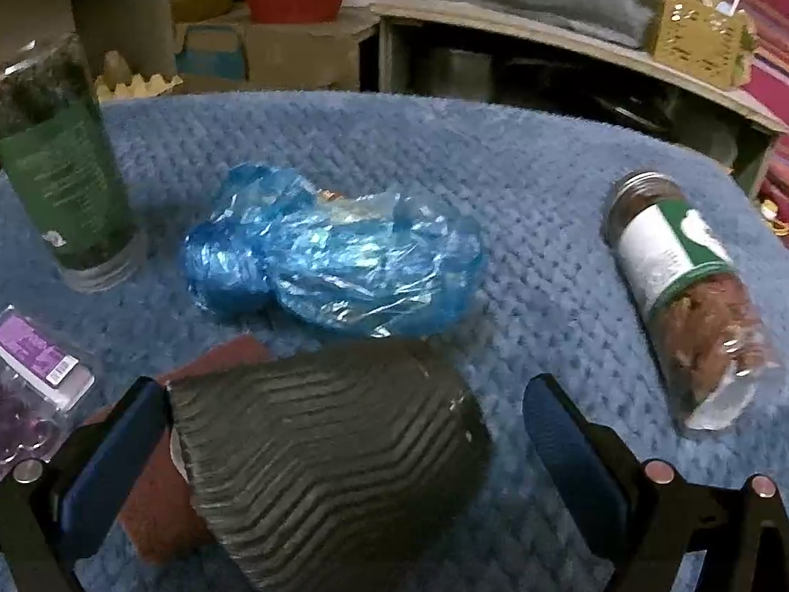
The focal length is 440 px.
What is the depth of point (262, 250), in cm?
17.2
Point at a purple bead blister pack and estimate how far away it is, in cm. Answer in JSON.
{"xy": [2, 402], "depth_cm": 14.6}
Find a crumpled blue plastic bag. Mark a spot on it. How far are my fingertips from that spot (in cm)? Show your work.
Where the fingertips would meet: pixel (341, 373), depth ≈ 13.1 cm
Crumpled blue plastic bag: pixel (335, 262), depth ≈ 16.0 cm
Forward = object depth - fingertip depth = 16.0 - 13.1 = 2.9 cm
Right of the fingertips ≈ -0.2 cm
Down from the fingertips ≈ -3.4 cm
Total distance = √(forward² + right² + down²) = √(2.9² + (-0.2)² + (-3.4)²) = 4.5 cm
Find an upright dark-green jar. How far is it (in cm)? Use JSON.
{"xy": [59, 162], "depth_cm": 16.2}
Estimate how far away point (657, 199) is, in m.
0.192
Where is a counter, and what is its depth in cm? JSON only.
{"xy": [555, 148], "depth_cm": 31.5}
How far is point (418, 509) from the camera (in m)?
0.096
